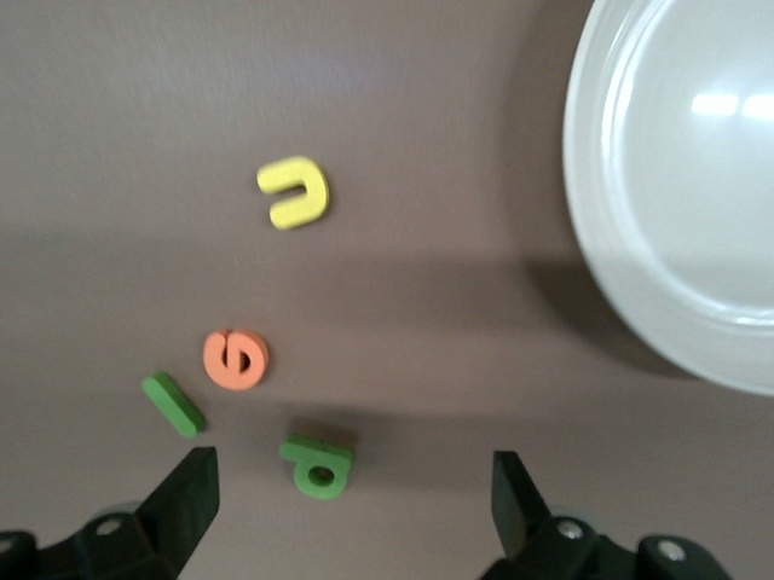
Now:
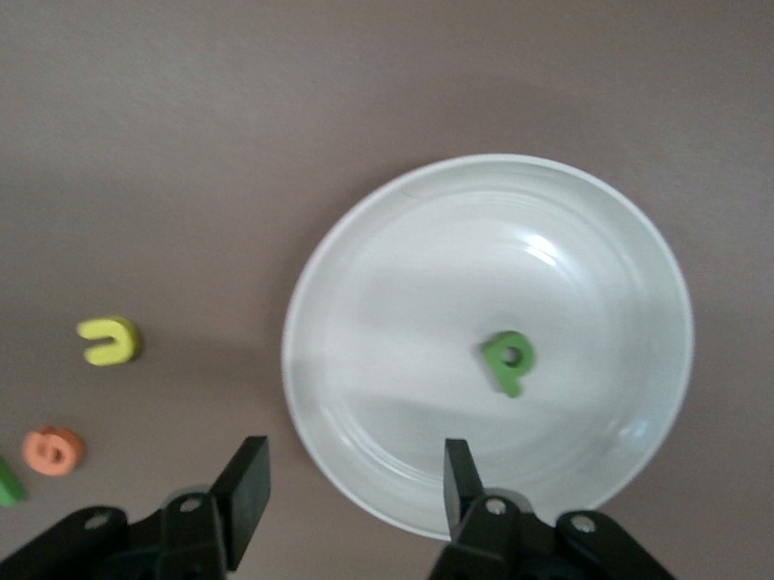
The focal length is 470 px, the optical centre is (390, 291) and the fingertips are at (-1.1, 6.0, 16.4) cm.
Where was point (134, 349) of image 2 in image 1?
[329, 197]
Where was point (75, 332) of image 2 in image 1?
[257, 182]
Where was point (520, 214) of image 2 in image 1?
out of view
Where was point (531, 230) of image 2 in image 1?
out of view
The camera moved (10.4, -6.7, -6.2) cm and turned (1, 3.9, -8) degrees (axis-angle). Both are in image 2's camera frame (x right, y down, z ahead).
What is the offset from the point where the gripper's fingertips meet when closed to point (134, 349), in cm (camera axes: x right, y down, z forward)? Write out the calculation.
In image 1: (329, 197)
Lens distortion: small
Without the rotation = (329, 197) rotated by (-1, -3.9, 8) degrees = (310, 195)
Parallax in x = 310 − 134 = 176 px
Pixels from centre = 310 − 390 = -80 px
Depth = (focal length × move right − pixels from centre × move ahead) / parallax = (470 × 10.4 − (-80) × (-6.2)) / 176 = (4888 − 496) / 176 = 4392 / 176 = 25.0 cm
Right of the camera = (x − centre x) × depth / focal length = (134 − 390) × 25.0 / 470 = -13.6 cm
Down from the camera = (y − centre y) × depth / focal length = (349 − 291) × 25.0 / 470 = 3.1 cm
Offset = (right, down, depth) − fingertips = (-13.6, 3.1, 25.0) − (-1.1, 6.0, 16.4) = (-12.5, -2.9, 8.6) cm
Would the fingertips close on that exact spot? no
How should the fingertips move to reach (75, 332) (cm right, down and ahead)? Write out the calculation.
In image 1: (257, 182)
Lens distortion: small
Without the rotation = (257, 182) rotated by (-1, -3.9, 8) degrees = (239, 168)
Parallax in x = 239 − 75 = 164 px
Pixels from centre = 239 − 390 = -151 px
Depth = (focal length × move right − pixels from centre × move ahead) / parallax = (470 × 10.4 − (-151) × (-6.2)) / 164 = (4888 − 936.2) / 164 = 3951.8 / 164 = 24.1 cm
Right of the camera = (x − centre x) × depth / focal length = (75 − 390) × 24.1 / 470 = -16.2 cm
Down from the camera = (y − centre y) × depth / focal length = (332 − 291) × 24.1 / 470 = 2.1 cm
Offset = (right, down, depth) − fingertips = (-16.2, 2.1, 24.1) − (-1.1, 6.0, 16.4) = (-15.1, -3.9, 7.7) cm
Would the fingertips close on that exact spot? no
